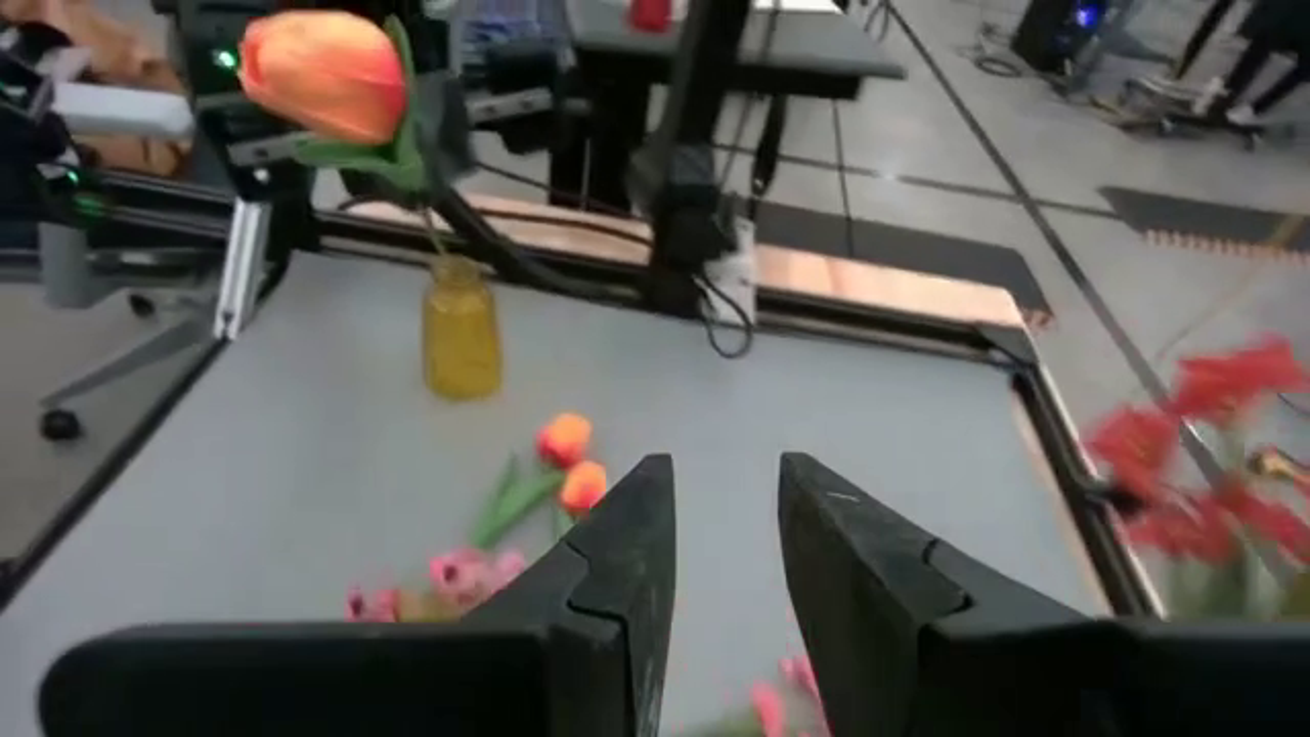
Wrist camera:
Query: For a two-finger grasp, how wide is the yellow vase seen at (461, 336) (inches)? Tell me briefly.
Result: It's about 2.3 inches across.
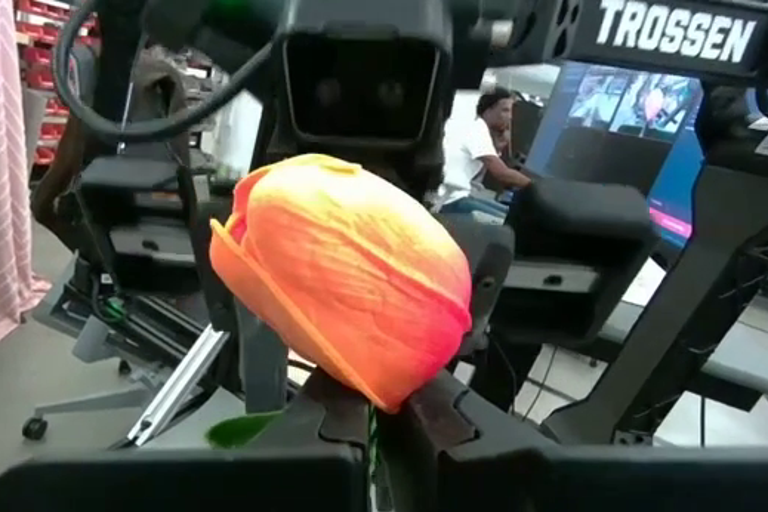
Query: For a two-finger grasp, how wide is the orange bud seen at (348, 274) (inches)? Tell me briefly.
Result: It's about 1.3 inches across.
